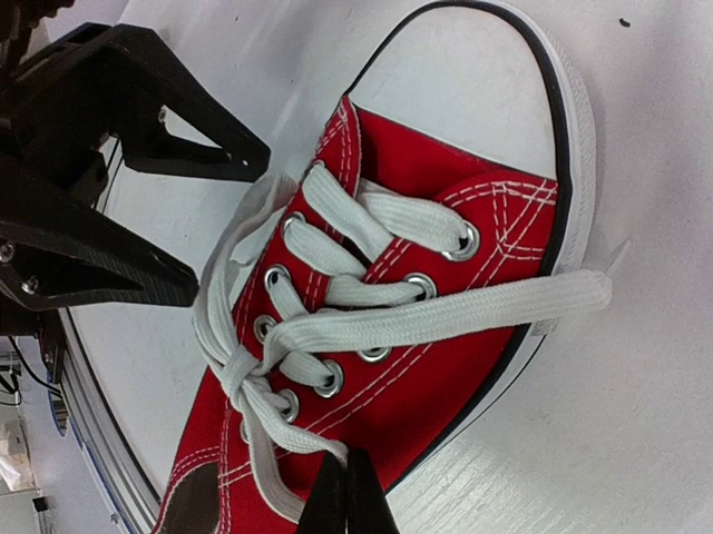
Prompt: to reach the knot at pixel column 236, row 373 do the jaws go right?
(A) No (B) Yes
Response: (A)

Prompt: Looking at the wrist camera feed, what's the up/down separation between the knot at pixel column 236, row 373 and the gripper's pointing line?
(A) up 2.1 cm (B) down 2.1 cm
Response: (A)

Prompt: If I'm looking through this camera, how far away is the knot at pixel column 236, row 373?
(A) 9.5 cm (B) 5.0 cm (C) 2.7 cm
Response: (A)

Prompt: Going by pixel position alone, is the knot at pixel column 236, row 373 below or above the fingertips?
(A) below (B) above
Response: (B)

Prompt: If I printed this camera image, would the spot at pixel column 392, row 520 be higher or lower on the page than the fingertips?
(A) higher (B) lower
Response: (B)

